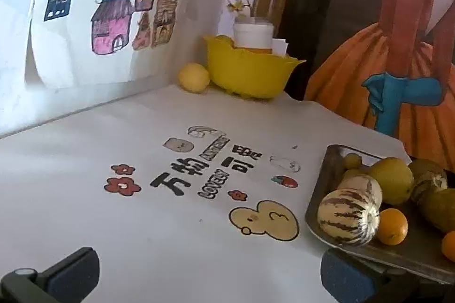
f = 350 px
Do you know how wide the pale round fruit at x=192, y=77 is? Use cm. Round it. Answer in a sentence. The width across the pale round fruit at x=192, y=77 works out to 6 cm.
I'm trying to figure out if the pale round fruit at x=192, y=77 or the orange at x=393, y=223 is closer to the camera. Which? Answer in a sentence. Between the orange at x=393, y=223 and the pale round fruit at x=192, y=77, the nearer to the camera turns out to be the orange.
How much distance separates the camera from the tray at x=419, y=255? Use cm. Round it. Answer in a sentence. The tray at x=419, y=255 sits 29 cm from the camera.
